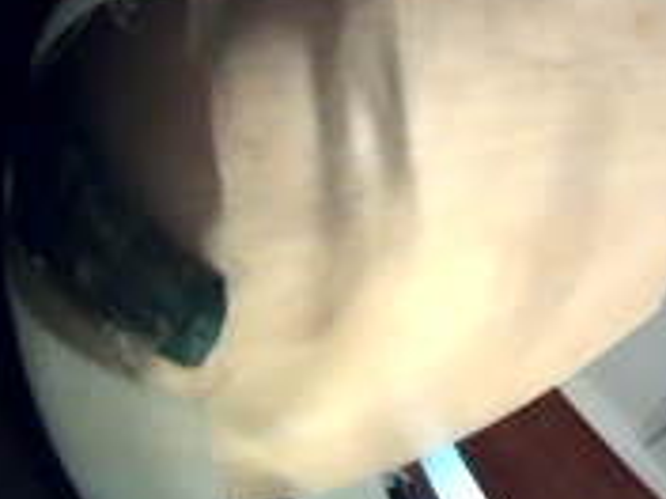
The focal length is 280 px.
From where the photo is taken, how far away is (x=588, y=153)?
0.069m

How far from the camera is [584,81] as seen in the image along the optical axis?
0.181 ft

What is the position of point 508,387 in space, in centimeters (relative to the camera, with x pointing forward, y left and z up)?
(15.1, -10.0, -9.4)

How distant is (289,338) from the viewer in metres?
0.104

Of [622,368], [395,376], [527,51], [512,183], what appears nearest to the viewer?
[527,51]

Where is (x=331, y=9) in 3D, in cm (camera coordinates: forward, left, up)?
(5.4, 0.7, 5.0)

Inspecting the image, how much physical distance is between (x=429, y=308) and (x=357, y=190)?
0.172ft

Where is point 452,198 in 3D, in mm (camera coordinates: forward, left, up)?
(79, -34, 15)

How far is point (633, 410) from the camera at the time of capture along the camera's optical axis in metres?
0.613

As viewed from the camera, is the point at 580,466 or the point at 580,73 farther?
the point at 580,466

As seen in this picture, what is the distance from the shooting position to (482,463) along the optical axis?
1.065 metres

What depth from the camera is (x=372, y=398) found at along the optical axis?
0.130 m

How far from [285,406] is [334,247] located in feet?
0.265

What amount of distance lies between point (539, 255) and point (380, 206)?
0.070 metres

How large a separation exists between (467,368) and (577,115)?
0.418 feet

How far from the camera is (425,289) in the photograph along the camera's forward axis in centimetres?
9.7

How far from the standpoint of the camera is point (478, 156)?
7.2cm

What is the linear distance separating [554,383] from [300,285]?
21.1 cm

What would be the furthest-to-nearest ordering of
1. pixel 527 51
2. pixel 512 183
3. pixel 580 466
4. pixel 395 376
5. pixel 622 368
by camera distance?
1. pixel 580 466
2. pixel 622 368
3. pixel 395 376
4. pixel 512 183
5. pixel 527 51

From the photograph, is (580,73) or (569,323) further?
(569,323)

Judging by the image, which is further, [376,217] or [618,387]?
[618,387]

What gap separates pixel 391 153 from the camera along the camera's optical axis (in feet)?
0.236

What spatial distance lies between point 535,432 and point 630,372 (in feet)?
2.022
